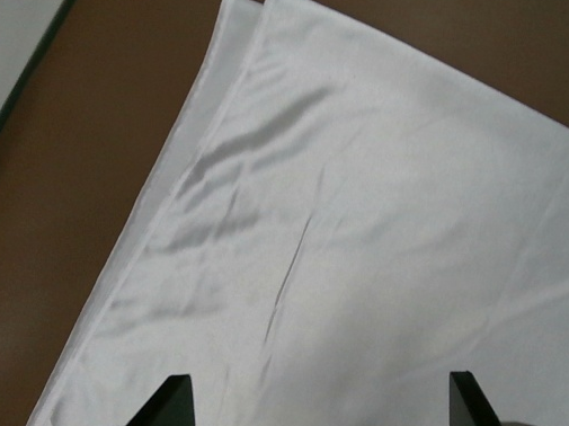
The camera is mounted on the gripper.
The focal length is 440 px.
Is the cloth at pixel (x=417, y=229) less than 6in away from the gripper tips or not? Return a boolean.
False
